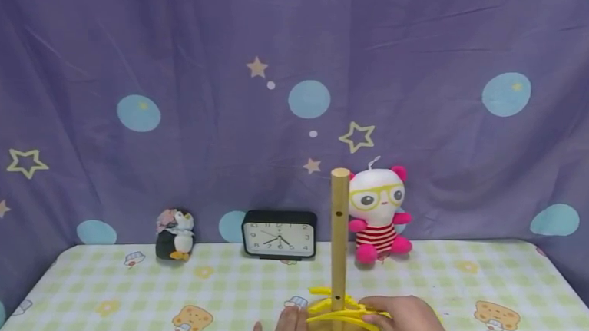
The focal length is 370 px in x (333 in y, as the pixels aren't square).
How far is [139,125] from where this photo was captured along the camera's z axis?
0.663 m

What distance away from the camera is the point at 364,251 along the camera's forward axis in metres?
0.689

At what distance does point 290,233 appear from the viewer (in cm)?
70.2

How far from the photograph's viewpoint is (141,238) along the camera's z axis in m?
0.792

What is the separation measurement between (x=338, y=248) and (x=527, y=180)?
0.431 metres

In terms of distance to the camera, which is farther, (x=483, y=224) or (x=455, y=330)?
(x=483, y=224)

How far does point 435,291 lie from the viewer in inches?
24.97

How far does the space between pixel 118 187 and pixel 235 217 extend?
0.245 m

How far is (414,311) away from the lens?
1.455 ft

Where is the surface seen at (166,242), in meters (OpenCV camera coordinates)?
(-0.252, 0.168, 0.696)

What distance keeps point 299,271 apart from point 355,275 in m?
0.105

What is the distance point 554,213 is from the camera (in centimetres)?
68.2

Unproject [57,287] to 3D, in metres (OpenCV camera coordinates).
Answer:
(-0.456, 0.260, 0.662)

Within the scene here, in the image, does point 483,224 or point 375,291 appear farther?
point 483,224

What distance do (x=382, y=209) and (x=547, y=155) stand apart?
11.13 inches

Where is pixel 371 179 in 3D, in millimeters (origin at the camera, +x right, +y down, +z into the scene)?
(140, 30, 673)

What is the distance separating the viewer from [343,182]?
0.383 metres

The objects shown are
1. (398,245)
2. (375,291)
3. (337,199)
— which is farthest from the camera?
(398,245)

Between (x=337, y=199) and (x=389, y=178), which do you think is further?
(x=389, y=178)

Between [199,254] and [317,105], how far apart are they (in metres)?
0.404

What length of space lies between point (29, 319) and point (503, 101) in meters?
0.901

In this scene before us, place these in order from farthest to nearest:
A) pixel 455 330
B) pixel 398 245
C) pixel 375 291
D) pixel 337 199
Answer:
1. pixel 398 245
2. pixel 375 291
3. pixel 455 330
4. pixel 337 199

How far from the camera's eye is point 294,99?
65.3 centimetres
